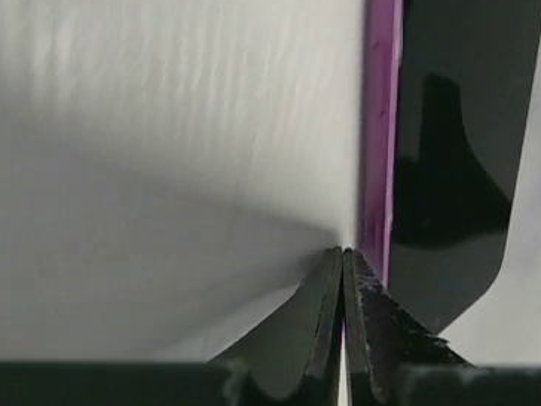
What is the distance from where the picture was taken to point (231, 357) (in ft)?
0.277

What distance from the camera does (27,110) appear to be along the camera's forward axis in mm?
83

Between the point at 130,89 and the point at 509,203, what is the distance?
0.499ft

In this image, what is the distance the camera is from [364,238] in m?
0.148

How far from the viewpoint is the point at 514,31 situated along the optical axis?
0.509 ft

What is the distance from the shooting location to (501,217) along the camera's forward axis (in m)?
0.199

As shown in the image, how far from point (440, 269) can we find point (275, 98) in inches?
3.74

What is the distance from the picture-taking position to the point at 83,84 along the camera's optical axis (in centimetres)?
8.7

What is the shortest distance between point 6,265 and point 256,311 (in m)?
0.057

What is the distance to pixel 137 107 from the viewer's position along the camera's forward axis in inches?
3.67

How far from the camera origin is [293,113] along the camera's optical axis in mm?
115

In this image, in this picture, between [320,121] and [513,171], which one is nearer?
[320,121]

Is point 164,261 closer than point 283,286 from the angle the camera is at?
Yes

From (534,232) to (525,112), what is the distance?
0.071m

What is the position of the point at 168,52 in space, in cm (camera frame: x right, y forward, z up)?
(-1.6, 9.3, 2.3)

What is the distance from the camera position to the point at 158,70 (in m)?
0.093

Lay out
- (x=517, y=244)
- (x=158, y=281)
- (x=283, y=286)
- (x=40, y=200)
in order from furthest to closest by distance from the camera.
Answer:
1. (x=517, y=244)
2. (x=283, y=286)
3. (x=158, y=281)
4. (x=40, y=200)

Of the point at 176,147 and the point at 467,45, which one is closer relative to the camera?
the point at 176,147

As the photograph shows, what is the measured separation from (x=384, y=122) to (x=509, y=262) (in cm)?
12.5

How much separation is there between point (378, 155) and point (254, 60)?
43mm

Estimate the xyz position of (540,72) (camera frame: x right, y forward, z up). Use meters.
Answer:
(0.087, 0.177, 0.042)

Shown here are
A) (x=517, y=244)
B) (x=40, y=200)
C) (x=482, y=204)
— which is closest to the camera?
(x=40, y=200)

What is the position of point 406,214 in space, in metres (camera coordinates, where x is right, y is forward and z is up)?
(0.036, 0.150, -0.003)
